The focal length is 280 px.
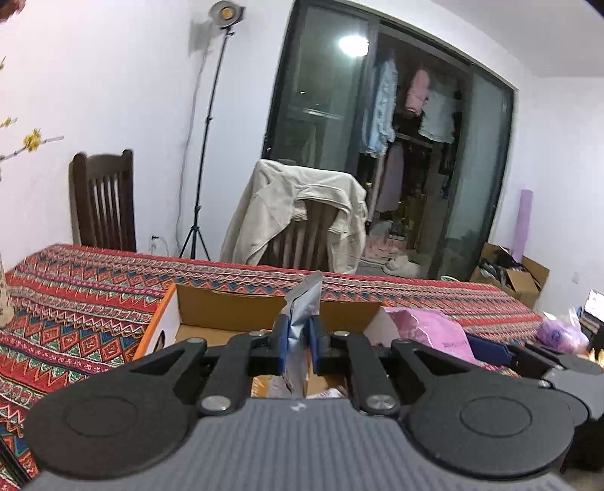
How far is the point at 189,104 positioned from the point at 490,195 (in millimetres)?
2772

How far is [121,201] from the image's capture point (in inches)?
36.19

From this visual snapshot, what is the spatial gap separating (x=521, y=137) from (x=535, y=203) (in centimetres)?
71.2

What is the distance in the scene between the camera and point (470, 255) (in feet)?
8.544

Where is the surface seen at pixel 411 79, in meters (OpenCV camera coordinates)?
(1.145, -1.761, 2.352)

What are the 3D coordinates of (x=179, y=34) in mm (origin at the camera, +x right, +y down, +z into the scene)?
(-649, -1170, 1085)

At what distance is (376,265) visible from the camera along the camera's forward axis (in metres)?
3.095

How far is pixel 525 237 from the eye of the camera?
7.496 ft

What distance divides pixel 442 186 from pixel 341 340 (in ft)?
13.116

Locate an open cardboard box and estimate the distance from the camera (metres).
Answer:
[226,308], 0.403 metres

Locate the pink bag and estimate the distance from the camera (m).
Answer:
(430,328), 0.188 m

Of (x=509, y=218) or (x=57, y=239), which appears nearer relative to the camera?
(x=57, y=239)

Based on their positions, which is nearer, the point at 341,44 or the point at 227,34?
the point at 227,34

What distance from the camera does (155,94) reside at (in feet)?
3.432

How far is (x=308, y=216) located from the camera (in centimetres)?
123.3

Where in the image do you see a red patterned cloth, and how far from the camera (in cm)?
[76,295], 38.6 cm

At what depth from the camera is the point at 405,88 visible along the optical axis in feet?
7.964

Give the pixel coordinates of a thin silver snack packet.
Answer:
(302, 306)

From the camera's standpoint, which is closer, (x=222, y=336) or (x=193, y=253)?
(x=222, y=336)

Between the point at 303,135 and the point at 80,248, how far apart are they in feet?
5.760

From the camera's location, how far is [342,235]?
1.234 metres
